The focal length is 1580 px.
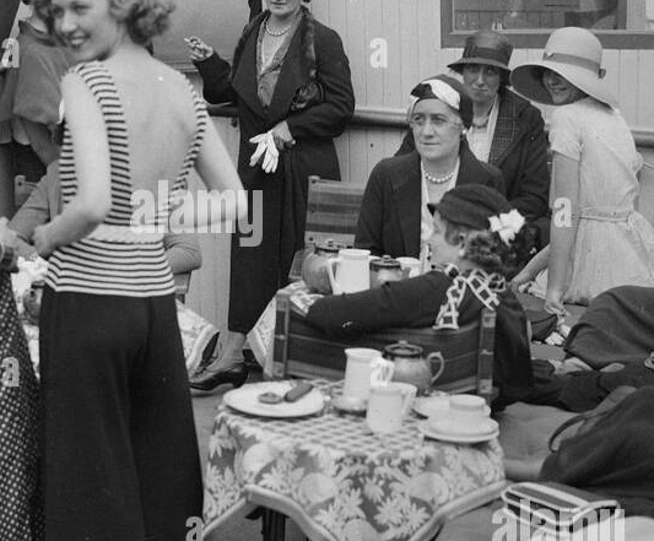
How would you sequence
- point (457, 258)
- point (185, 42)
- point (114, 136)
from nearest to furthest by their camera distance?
point (114, 136) < point (457, 258) < point (185, 42)

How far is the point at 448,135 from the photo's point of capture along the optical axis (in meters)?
5.92

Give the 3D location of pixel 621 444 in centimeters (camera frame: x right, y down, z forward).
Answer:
(79, 47, 431)

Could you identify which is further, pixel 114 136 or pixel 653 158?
pixel 653 158

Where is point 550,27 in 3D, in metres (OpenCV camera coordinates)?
(1.04, -1.14, 7.48)

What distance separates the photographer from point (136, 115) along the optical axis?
4090 millimetres

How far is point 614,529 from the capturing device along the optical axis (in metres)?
3.83

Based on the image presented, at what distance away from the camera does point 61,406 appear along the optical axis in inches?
163

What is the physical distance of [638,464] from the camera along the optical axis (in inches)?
168

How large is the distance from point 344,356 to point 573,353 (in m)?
1.55

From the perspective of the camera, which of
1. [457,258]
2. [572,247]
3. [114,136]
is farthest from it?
[572,247]

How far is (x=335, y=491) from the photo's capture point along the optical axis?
4235 millimetres

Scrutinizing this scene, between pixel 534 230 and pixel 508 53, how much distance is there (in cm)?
90

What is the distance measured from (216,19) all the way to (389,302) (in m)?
5.57

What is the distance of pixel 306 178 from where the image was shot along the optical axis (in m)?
7.59

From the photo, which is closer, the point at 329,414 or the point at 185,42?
the point at 329,414

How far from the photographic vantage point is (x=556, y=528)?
411 centimetres

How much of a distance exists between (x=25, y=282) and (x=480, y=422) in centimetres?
209

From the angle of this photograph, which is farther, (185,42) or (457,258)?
(185,42)

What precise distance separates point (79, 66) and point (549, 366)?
2.45 meters

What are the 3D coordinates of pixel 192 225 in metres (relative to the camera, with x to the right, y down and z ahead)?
(-0.37, -0.12, 4.25)

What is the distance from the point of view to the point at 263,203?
754cm

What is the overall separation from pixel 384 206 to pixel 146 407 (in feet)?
6.46
